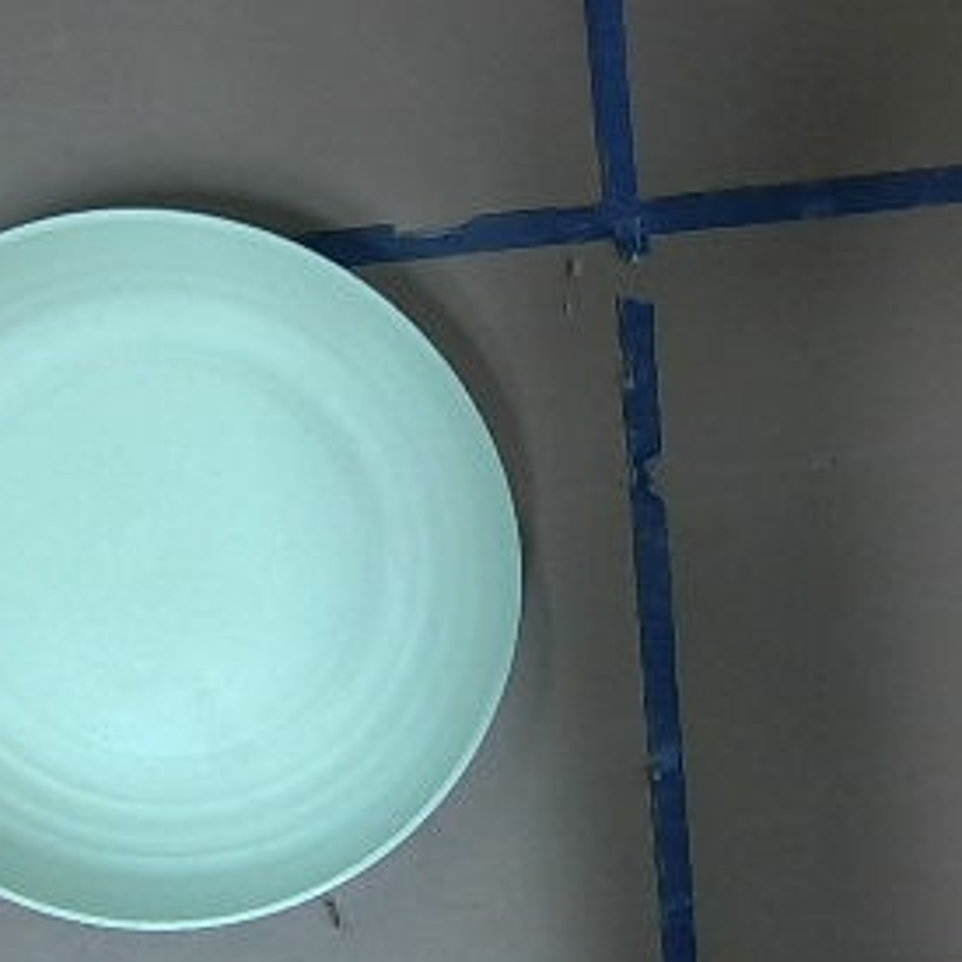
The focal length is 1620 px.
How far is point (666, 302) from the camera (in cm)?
44.9
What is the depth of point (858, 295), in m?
0.449
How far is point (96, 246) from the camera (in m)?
0.422
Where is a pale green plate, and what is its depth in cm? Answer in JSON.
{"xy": [155, 568], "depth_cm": 45.7}
